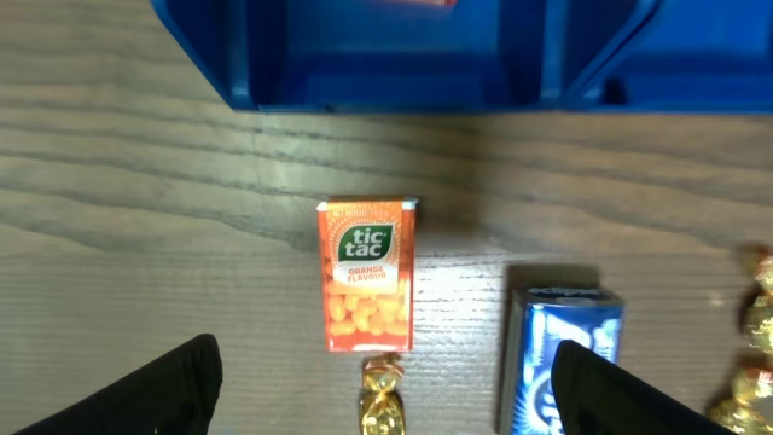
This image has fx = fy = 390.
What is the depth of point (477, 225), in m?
0.17
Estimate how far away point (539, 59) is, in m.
0.11
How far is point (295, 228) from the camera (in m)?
0.17
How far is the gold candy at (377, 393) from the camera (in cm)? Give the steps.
Real size ≈ 1.8 cm
Edge pixels: (360, 393), (400, 393)
Apparent size = 400 - 360 = 40 px
Depth = focal length * real size / apparent size = 390 * 1.8 / 40 = 17.6 cm
